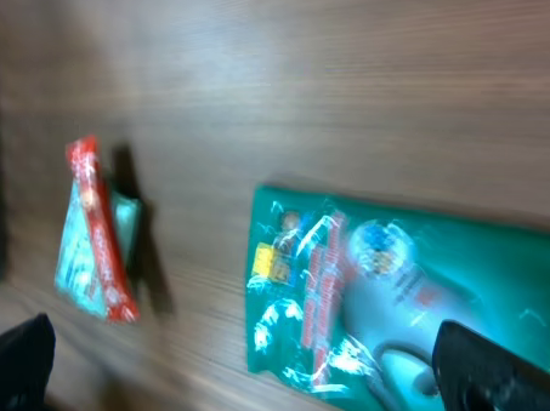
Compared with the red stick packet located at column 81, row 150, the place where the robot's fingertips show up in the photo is lower.
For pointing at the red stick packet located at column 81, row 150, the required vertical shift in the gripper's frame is down.
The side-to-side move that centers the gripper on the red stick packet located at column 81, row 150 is 14 cm to the left.
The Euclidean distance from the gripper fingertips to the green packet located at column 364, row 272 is 15 cm.
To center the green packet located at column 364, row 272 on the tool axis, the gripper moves 7 cm to the right and 7 cm down.
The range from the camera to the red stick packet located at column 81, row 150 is 33 cm.
